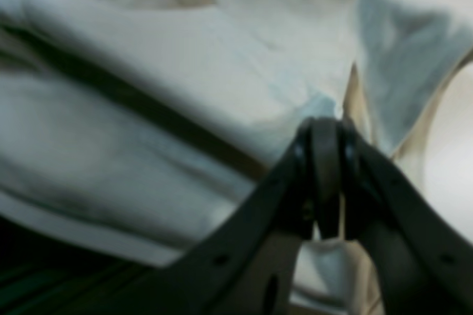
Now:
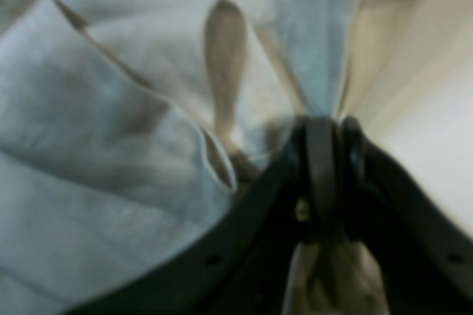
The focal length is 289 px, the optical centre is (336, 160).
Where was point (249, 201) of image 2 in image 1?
on the gripper
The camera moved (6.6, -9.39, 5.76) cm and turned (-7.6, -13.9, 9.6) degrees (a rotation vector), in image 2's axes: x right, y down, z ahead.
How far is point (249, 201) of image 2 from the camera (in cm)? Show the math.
In image 1: it moves with the camera, so can't triangulate
Estimated depth ≈ 7.7 cm
